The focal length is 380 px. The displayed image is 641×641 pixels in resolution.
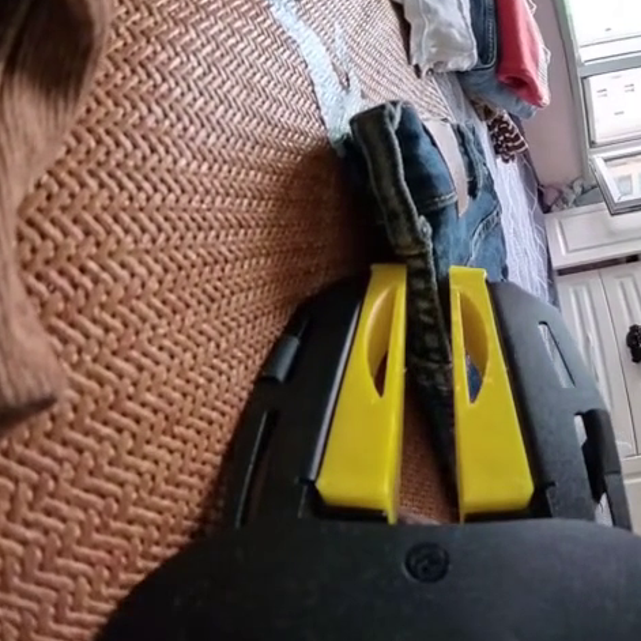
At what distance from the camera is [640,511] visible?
1.518 metres

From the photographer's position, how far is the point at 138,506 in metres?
0.098

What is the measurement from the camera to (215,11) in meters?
0.132

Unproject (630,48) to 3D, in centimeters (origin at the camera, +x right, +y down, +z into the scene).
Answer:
(231.9, -214.7, 181.6)

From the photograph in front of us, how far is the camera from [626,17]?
5.387 feet

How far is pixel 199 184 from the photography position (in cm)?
13.0

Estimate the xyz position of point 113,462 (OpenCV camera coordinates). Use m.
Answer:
(-0.056, 0.037, 0.095)

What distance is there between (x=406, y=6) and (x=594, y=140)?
135.01 inches

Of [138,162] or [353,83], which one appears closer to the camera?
[138,162]

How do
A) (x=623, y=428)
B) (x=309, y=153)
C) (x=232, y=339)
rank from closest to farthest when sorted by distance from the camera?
(x=232, y=339) → (x=309, y=153) → (x=623, y=428)

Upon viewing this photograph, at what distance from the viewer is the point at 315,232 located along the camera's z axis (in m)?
0.190

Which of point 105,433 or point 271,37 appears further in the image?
point 271,37

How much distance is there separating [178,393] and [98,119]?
3.28 inches

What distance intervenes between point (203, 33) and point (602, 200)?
11.383 feet

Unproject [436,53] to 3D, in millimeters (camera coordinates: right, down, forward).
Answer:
(138, -360, 422)

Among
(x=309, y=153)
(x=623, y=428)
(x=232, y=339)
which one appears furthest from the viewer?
(x=623, y=428)

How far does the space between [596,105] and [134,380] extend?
12.205 ft

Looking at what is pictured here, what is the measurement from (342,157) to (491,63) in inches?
25.61

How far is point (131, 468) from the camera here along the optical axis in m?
0.099

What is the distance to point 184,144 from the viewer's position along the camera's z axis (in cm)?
12.4

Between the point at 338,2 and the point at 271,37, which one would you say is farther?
the point at 338,2

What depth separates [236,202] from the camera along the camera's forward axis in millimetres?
146

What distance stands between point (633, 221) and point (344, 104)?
3111 millimetres
